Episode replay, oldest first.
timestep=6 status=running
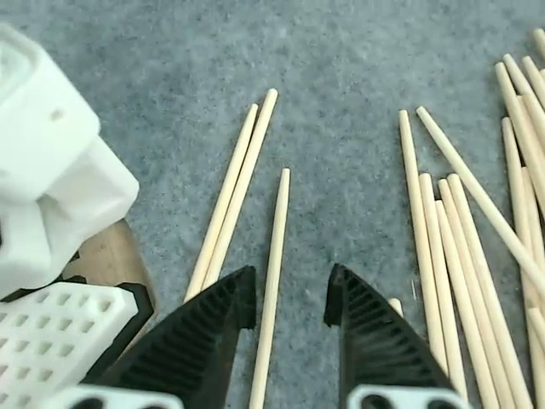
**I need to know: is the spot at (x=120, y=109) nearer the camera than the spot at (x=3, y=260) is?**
no

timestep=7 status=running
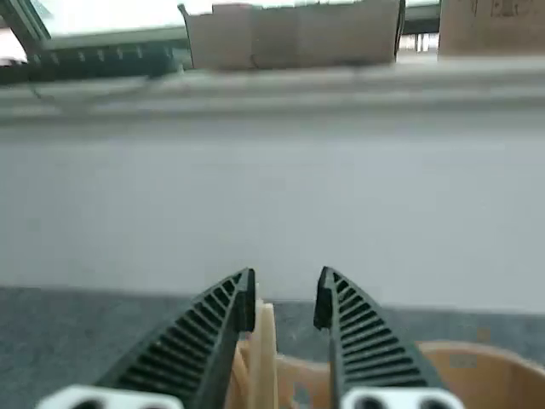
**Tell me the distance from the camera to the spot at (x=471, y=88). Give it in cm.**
Depth: 31.5 centimeters.

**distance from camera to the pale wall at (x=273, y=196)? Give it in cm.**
41.6 centimeters or so.

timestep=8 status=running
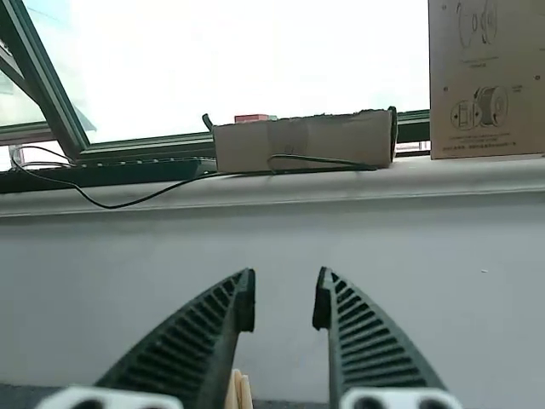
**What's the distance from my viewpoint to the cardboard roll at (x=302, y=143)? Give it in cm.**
37.8 centimeters, roughly.

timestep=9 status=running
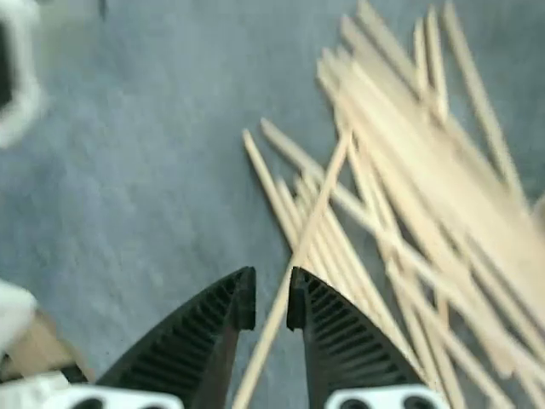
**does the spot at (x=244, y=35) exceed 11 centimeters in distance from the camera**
yes

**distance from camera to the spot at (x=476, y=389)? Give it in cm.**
The depth is 17.3 centimeters.

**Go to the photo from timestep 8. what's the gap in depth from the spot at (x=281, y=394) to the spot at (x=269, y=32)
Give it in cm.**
Something like 23.9 centimeters.

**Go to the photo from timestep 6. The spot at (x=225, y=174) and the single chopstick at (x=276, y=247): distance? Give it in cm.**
Looks like 4.6 centimeters.

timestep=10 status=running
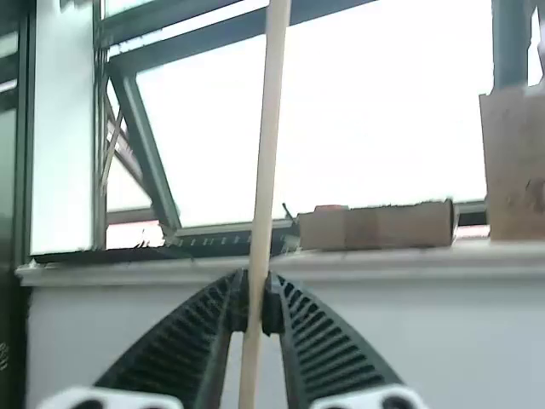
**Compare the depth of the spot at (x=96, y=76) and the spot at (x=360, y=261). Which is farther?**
The spot at (x=96, y=76).

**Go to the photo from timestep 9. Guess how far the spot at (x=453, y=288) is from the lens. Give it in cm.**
Somewhere near 18.4 centimeters.

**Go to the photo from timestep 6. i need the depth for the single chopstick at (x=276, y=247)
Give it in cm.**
Approximately 17.3 centimeters.

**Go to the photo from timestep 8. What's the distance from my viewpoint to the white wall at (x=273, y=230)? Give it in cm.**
Close to 42.6 centimeters.

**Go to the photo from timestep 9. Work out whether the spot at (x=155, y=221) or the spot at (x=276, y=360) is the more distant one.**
the spot at (x=155, y=221)

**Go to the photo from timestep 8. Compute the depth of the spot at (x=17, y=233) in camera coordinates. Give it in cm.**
Roughly 49.1 centimeters.

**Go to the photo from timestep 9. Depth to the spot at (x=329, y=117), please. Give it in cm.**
The spot at (x=329, y=117) sits about 22.7 centimeters away.

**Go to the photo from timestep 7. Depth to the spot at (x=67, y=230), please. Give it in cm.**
About 48.5 centimeters from the camera.

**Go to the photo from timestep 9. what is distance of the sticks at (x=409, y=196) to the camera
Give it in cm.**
Around 19.9 centimeters.

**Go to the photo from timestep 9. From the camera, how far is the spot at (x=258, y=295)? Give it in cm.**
About 19.4 centimeters from the camera.

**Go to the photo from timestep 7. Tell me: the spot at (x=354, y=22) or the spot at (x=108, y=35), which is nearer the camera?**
the spot at (x=354, y=22)

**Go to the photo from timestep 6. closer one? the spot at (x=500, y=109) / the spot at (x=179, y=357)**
The spot at (x=179, y=357).

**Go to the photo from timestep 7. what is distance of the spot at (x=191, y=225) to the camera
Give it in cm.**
Looks like 45.1 centimeters.

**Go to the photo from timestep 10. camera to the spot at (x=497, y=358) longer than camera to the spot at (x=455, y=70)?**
no

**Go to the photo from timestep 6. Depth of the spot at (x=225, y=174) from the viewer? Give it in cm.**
Around 19.0 centimeters.

